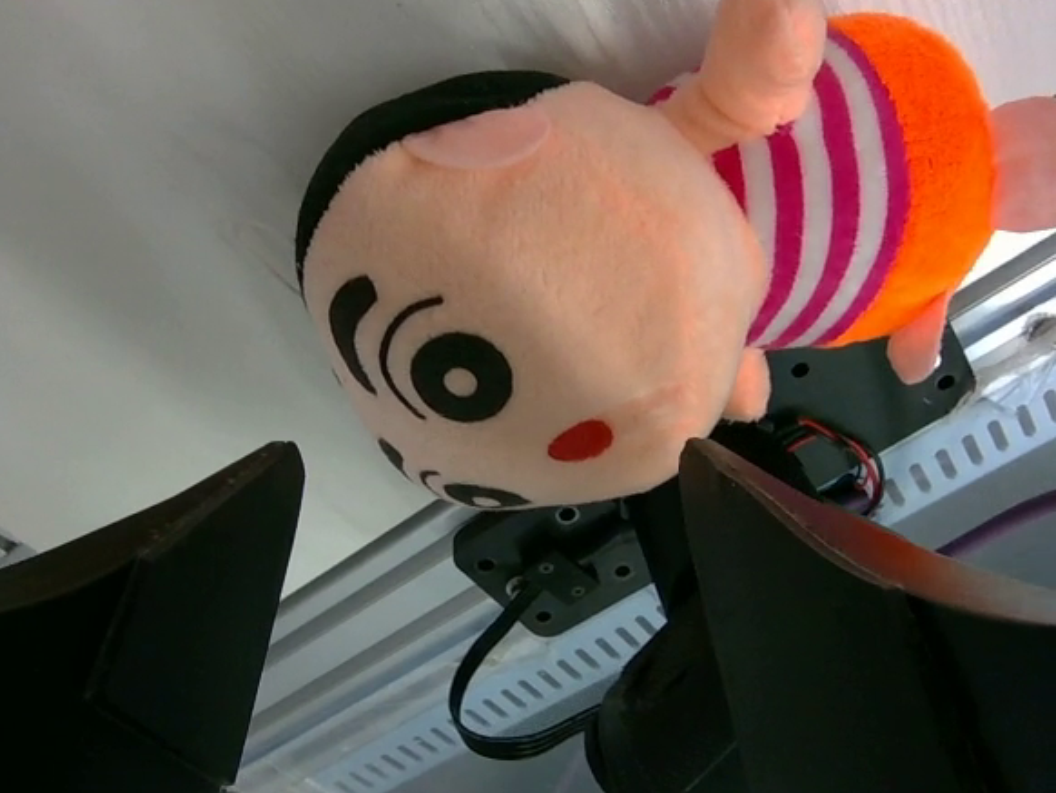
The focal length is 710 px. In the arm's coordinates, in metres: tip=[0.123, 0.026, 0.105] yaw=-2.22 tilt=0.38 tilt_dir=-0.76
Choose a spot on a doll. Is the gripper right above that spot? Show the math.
Doll: at (554, 269)
Spot straight below the gripper: (488, 443)
Offset right in the picture ≈ 0.013 m
Offset up in the picture ≈ 0.040 m
Picture right, in the arm's axes = (cos(yaw), sin(yaw)) = (cos(-2.22), sin(-2.22)) = (-0.605, -0.797)
Picture up, in the arm's axes = (-sin(yaw), cos(yaw)) = (0.797, -0.605)
Move = offset right × picture right + offset up × picture up = 0.013 × (-0.605, -0.797) + 0.040 × (0.797, -0.605) = (0.024, -0.035) m
Target = tip + move = (0.123, 0.026) + (0.024, -0.035) = (0.147, -0.009) m
Distance to move = √(0.024² + (-0.035)²) = 0.042 m
Lined up (within 0.02 m)? 0.042 ≥ 0.02, so no
